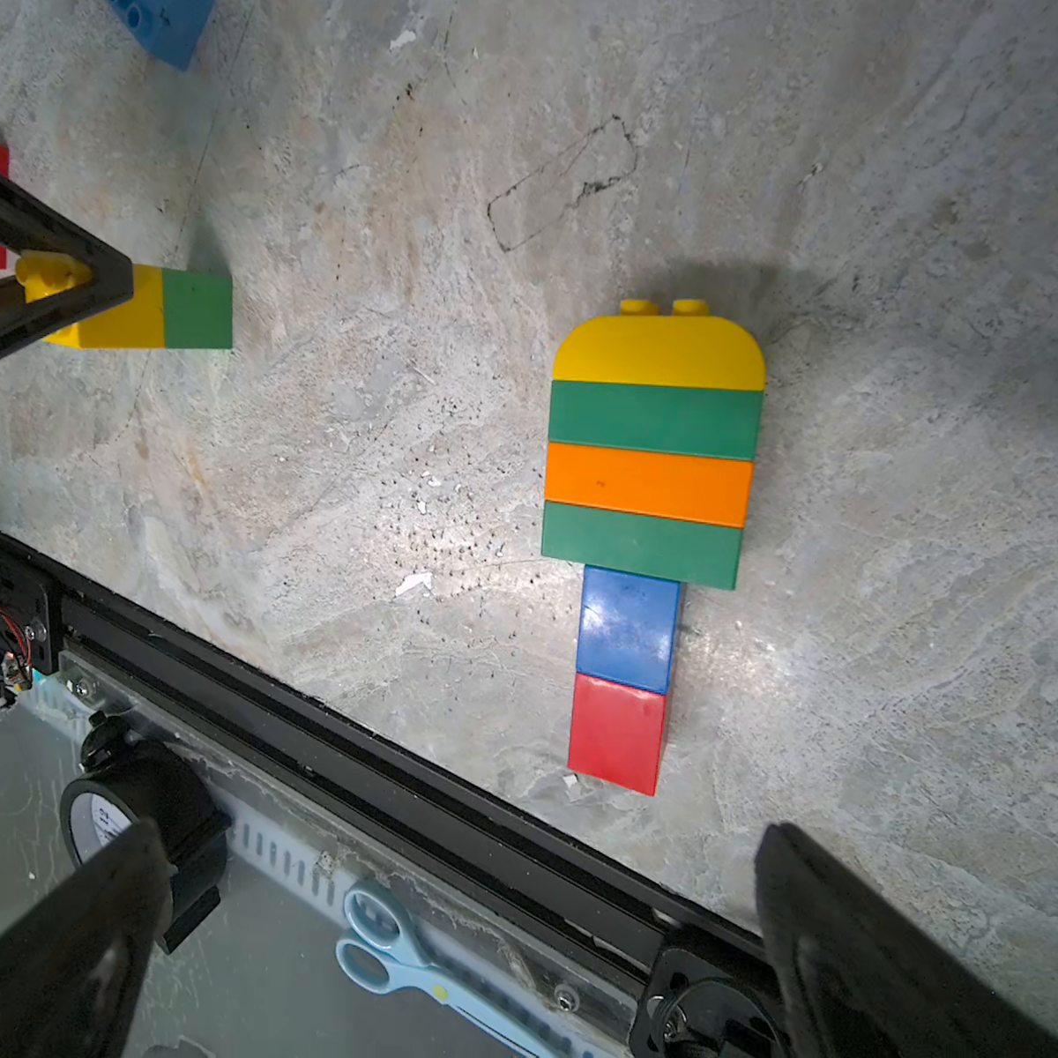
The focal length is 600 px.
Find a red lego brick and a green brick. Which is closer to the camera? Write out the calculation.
Red lego brick: at (610, 751), depth ≈ 21.6 cm
Green brick: at (663, 548), depth ≈ 19.2 cm
Depths: 19.2 < 21.6
Closer: green brick
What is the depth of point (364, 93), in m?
0.238
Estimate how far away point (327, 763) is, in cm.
32.6
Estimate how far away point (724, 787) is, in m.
0.232
